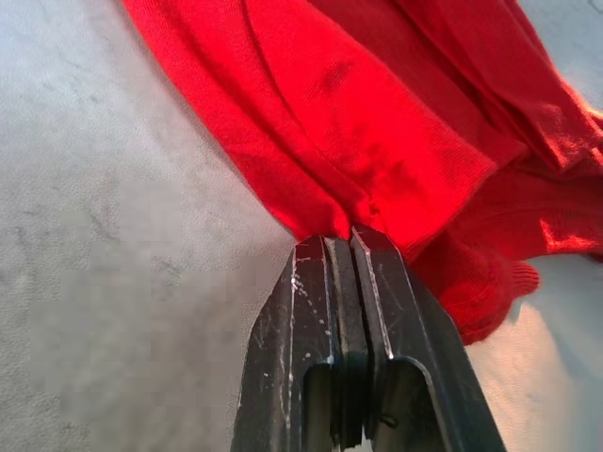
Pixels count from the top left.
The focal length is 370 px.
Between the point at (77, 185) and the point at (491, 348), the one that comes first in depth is the point at (77, 185).
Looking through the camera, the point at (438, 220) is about 0.093 m away.
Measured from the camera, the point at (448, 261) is 0.101 m away.
